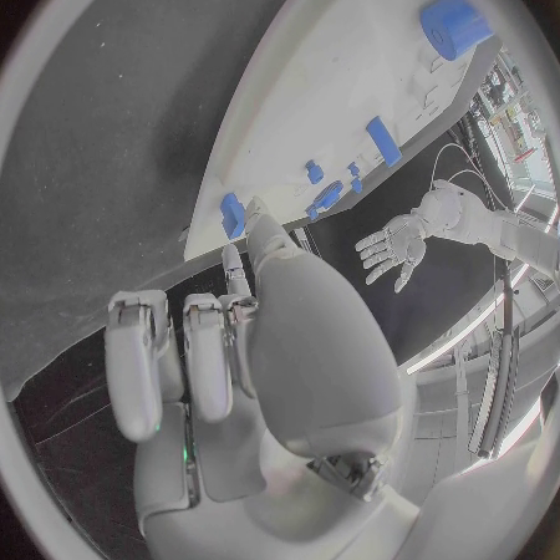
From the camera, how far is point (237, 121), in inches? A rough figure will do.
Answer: Roughly 3 inches.
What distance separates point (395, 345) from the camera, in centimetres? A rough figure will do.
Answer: Roughly 102 centimetres.
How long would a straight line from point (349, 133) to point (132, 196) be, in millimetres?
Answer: Roughly 172 millimetres.
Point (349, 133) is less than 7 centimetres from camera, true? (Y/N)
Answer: N.
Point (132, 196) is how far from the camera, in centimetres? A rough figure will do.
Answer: Roughly 7 centimetres.
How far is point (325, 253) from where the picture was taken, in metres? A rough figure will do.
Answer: Roughly 1.13 metres.
